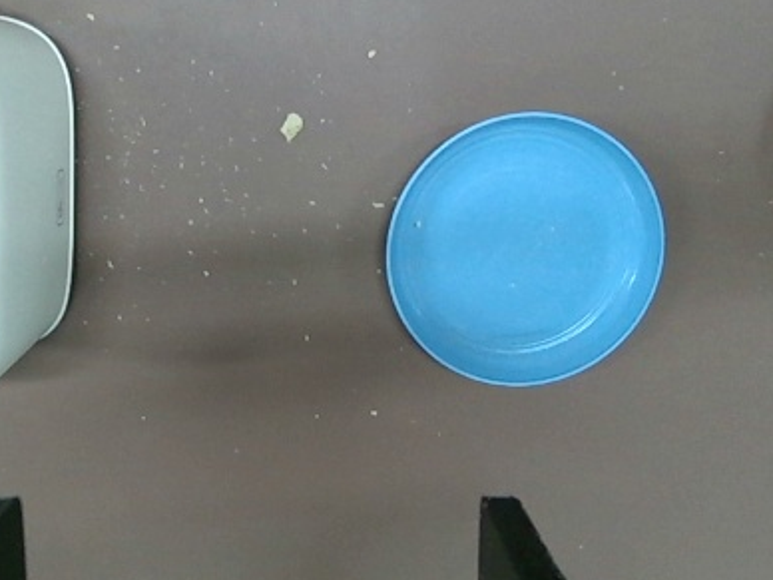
[request] Set the gripper width for the blue plate at x=524, y=244: how wide is it?
[reply] 19.6 cm
[request] The blue plate at x=524, y=244 — depth?
[reply] 56.3 cm
